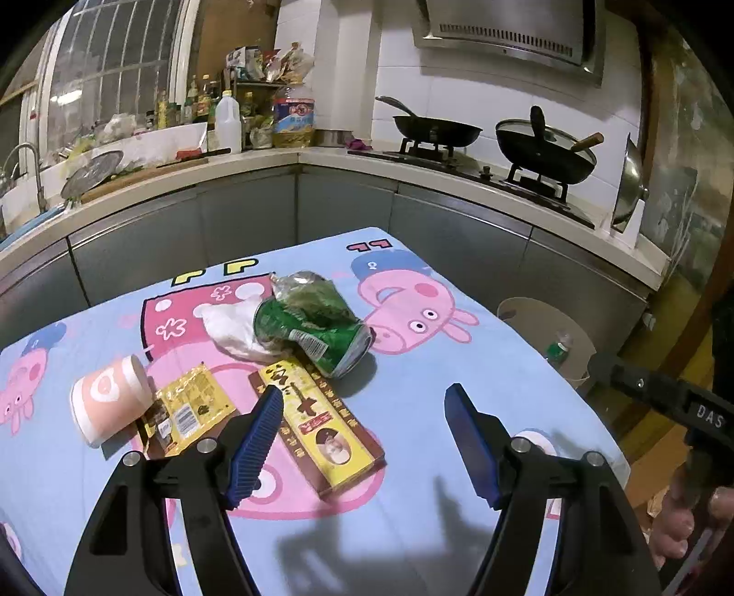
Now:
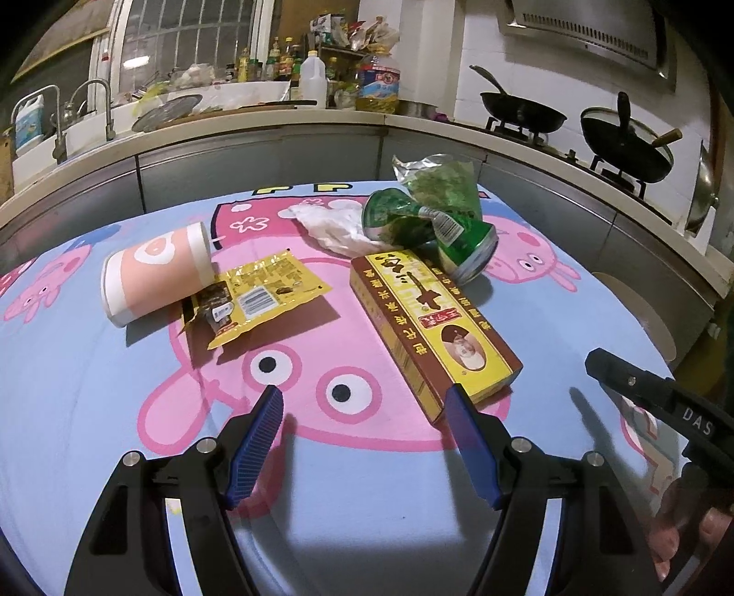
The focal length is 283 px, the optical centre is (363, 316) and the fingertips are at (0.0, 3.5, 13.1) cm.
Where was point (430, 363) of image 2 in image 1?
[307, 463]
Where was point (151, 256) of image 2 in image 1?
[103, 395]
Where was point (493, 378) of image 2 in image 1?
[356, 467]
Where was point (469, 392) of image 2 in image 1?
[334, 483]
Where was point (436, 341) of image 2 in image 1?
[311, 445]
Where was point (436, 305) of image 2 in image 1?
[312, 412]
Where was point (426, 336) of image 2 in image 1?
[304, 441]
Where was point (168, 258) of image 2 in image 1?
[116, 396]
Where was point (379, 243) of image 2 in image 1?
[270, 352]
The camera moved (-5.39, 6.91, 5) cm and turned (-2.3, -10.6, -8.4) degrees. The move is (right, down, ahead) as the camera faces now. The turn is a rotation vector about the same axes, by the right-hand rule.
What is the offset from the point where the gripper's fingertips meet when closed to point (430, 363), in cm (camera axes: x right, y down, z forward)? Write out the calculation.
Same point in image 1: (307, 463)
Lens distortion: too large to triangulate
Depth ≈ 13.6 cm
Right of the camera = (x - centre x) × depth / focal length = (430 - 363) × 13.6 / 283 = 3.2 cm
Down from the camera = (y - centre y) × depth / focal length = (363 - 316) × 13.6 / 283 = 2.3 cm
Offset = (right, down, depth) - fingertips = (3.2, 2.3, 13.6) - (0.0, 3.5, 13.1) = (3.2, -1.2, 0.5) cm
If I closed now, would that point be between the fingertips? maybe
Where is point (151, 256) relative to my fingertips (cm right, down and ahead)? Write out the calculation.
Same point in image 1: (103, 395)
Lens distortion: too large to triangulate
Depth ≈ 14.7 cm
Right of the camera ≈ -14.2 cm
Down from the camera ≈ -4.0 cm
Offset = (right, down, depth) - fingertips = (-14.2, -4.0, 14.7) - (0.0, 3.5, 13.1) = (-14.2, -7.5, 1.6) cm
If I closed now, would that point be between the fingertips? no
